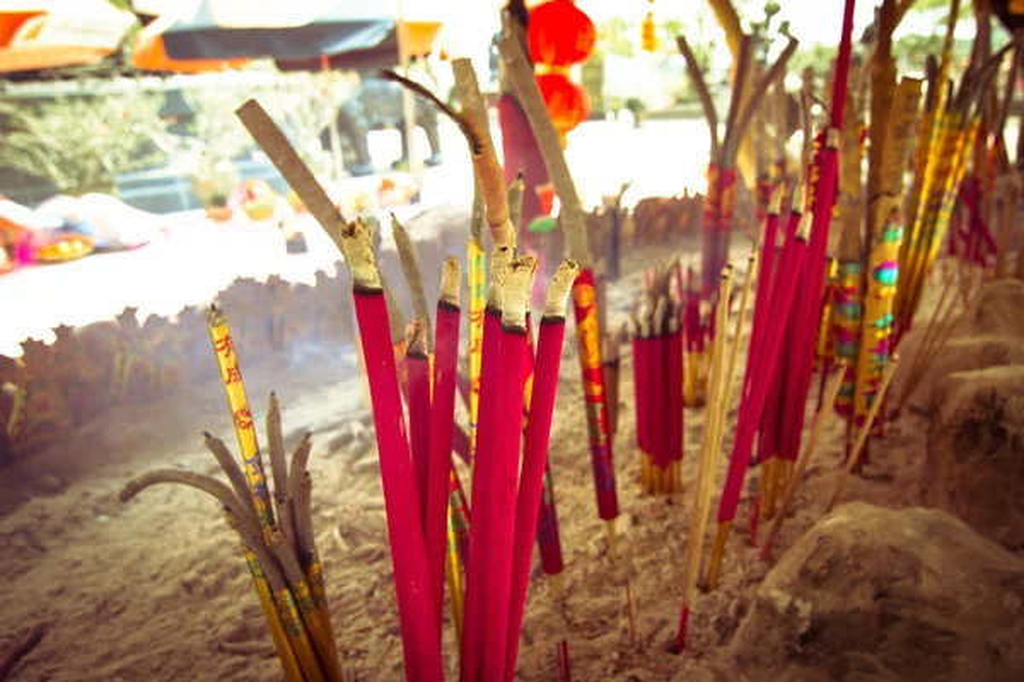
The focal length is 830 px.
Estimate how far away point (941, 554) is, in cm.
65.9
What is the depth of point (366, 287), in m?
0.465
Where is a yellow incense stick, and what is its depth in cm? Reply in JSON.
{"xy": [707, 445], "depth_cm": 71.1}
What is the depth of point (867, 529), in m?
0.683
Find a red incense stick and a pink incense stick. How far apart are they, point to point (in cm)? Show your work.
Red incense stick: at (536, 449), depth ≈ 51.3 cm
Pink incense stick: at (441, 427), depth ≈ 53.0 cm
Gap across the image ≈ 6.2 cm
Depth gap = 53.0 − 51.3 = 1.7 cm
Total distance = √(gap across the image² + depth gap²) = √(6.2² + 1.7²) = 6.4 cm
